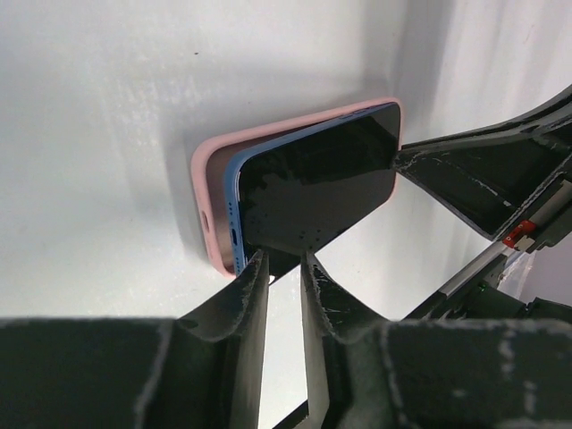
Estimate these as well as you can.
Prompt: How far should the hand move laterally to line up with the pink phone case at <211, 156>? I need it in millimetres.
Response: 32 left

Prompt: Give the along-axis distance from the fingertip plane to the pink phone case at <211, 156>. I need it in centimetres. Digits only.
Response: 3.8

